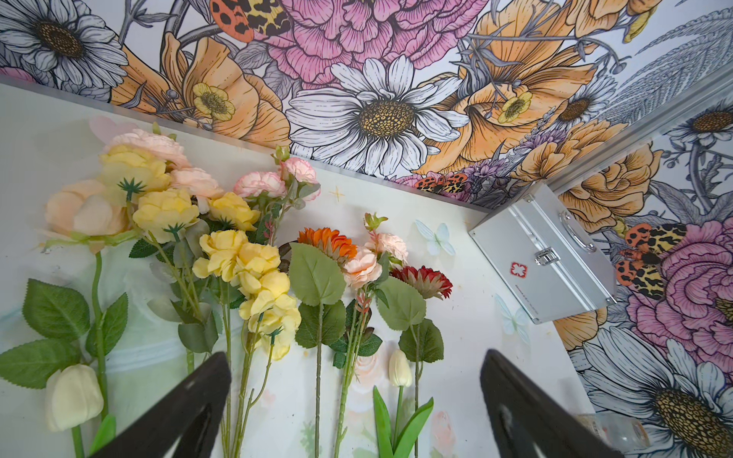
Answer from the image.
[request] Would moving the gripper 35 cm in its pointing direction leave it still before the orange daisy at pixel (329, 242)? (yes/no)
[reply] No
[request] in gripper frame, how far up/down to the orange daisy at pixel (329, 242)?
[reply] Down by 9.0 cm
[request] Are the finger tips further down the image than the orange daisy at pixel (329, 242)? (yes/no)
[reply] Yes
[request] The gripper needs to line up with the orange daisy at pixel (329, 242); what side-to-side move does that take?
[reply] Left by 3.9 cm
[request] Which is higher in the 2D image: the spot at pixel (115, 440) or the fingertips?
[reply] The fingertips
